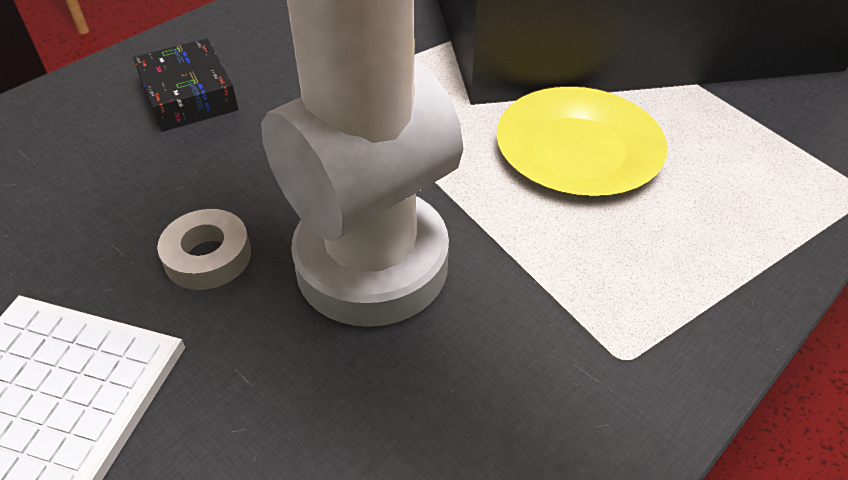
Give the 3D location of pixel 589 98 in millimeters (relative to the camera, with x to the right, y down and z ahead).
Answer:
(153, -131, 658)

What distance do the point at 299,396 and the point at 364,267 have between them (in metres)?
0.10

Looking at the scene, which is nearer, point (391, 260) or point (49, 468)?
point (49, 468)

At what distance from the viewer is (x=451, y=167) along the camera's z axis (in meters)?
0.46

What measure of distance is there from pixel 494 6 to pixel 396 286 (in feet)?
0.88

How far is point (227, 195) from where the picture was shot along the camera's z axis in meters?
0.59

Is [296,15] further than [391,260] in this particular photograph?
No

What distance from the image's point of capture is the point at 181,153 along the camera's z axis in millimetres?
629

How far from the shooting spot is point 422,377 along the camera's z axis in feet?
1.56

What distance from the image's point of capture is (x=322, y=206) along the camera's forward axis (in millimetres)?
425

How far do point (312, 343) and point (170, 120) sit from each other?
280 mm

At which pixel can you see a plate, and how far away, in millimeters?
[582, 141], 630 millimeters

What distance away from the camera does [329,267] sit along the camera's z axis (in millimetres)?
494

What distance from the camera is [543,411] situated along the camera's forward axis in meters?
0.46

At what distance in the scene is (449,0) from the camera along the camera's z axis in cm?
72.6

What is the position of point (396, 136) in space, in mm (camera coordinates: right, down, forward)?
(-16, -60, 415)

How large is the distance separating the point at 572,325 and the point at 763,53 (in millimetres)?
367

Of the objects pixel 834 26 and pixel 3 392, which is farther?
pixel 834 26
